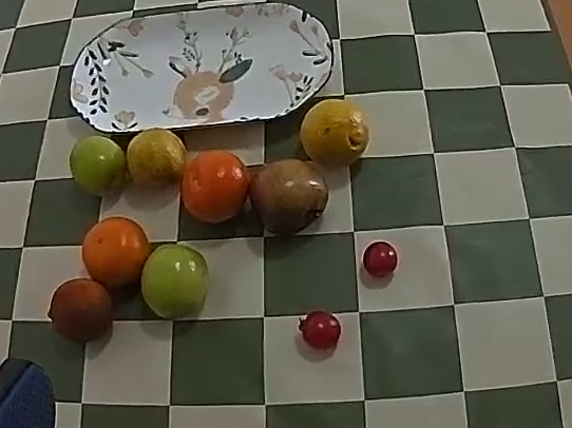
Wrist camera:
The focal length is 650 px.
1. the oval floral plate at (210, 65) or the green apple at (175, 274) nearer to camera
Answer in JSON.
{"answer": "green apple"}
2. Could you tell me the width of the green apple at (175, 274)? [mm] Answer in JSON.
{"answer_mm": 56}
